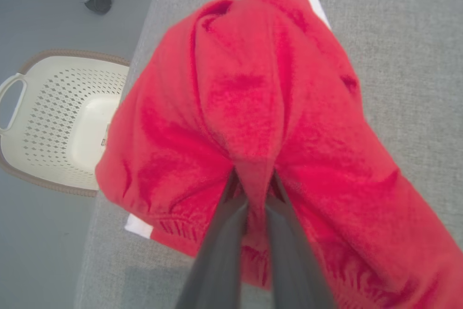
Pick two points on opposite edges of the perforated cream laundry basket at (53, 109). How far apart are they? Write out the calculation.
True size ~ 24.9 cm
Endpoints: (34, 183), (69, 49)
Size in pixels = sqrt((69 - 34)**2 + (183 - 49)**2) = 138 px
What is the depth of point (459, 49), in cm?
14.3
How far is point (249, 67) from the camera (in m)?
0.082
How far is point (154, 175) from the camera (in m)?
0.098
